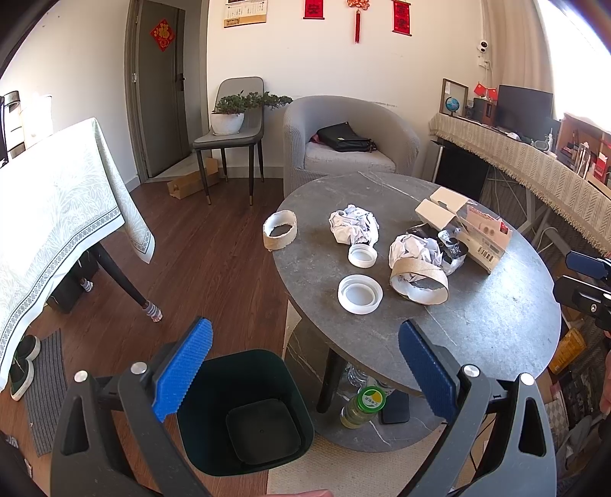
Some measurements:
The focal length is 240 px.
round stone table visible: Yes
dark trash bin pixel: (244, 413)
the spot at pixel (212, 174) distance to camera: 164 centimeters
